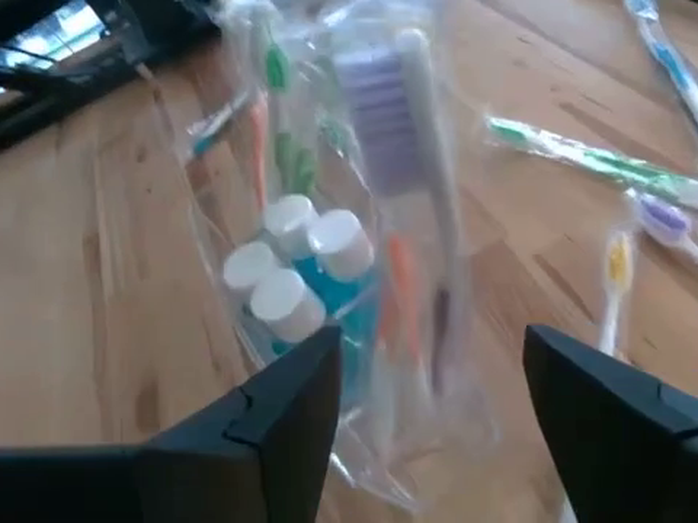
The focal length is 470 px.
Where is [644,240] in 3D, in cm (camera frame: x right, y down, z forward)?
(15.8, -1.1, 23.6)

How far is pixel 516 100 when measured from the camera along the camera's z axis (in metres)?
0.33

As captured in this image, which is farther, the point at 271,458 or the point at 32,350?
the point at 32,350

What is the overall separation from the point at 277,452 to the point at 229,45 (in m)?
0.57

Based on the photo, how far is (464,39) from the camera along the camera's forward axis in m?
0.40

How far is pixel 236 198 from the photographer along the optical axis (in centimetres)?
38.7

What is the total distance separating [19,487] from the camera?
37 mm

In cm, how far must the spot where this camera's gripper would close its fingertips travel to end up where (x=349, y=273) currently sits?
8.6

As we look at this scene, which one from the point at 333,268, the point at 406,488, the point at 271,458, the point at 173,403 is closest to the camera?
the point at 271,458

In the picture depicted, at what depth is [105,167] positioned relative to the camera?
0.49m

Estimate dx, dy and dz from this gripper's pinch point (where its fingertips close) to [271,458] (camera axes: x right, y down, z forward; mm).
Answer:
(-32, 8, -45)

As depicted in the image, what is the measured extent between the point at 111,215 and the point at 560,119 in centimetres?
37.9

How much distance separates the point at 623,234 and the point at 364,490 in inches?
7.42

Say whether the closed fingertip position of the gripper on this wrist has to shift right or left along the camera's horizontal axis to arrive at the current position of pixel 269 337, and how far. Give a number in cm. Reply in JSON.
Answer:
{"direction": "left", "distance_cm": 5.2}

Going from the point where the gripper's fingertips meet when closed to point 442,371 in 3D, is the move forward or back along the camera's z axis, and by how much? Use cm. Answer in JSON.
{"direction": "forward", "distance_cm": 13.3}

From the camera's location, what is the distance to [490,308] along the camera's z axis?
25.0 cm

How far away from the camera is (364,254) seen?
0.616 feet

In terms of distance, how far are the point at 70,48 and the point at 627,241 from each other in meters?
0.73

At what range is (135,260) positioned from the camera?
386 mm

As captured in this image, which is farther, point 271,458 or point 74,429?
point 74,429

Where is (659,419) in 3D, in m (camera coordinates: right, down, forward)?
(0.042, 0.021, 0.059)

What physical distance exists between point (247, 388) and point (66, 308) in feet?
1.21

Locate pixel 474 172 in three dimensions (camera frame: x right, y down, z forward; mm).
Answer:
(85, -60, 311)

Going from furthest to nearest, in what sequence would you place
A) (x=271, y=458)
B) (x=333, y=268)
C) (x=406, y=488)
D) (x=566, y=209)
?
(x=566, y=209)
(x=406, y=488)
(x=333, y=268)
(x=271, y=458)

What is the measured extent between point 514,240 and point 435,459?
13.1cm

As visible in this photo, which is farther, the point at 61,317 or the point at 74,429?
the point at 61,317

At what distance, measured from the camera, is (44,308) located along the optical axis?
0.39m
